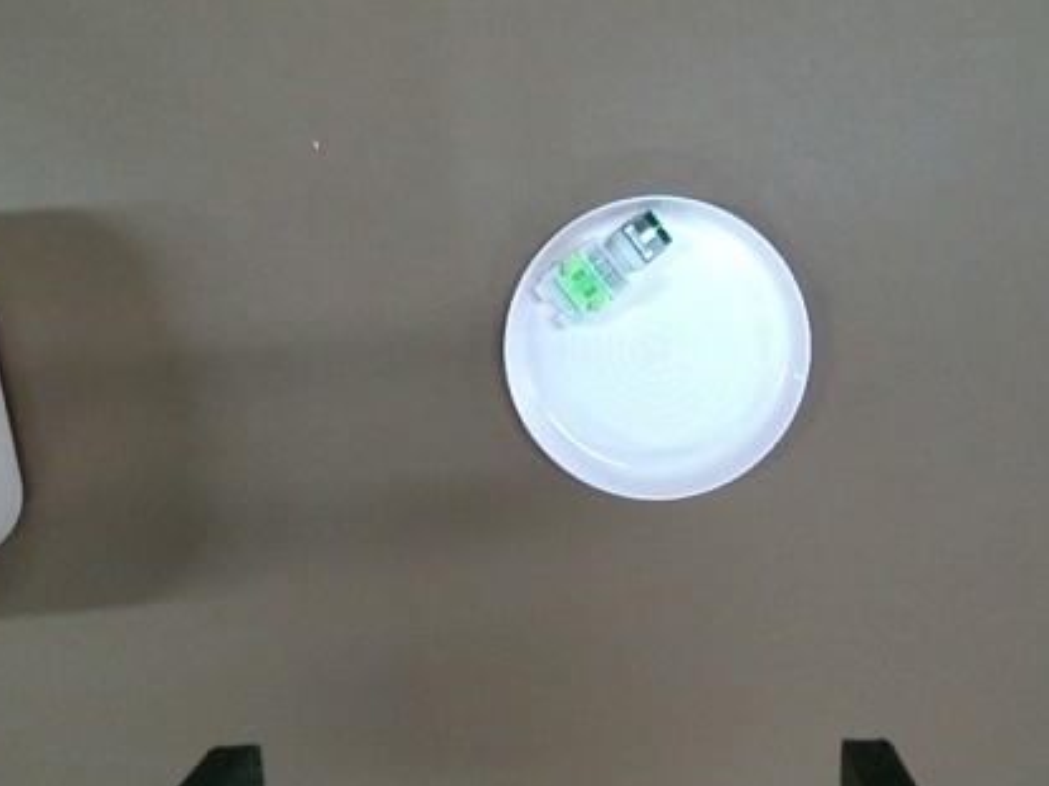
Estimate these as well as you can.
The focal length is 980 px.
camera depth of the plate at (671,390) (inches):
24.1
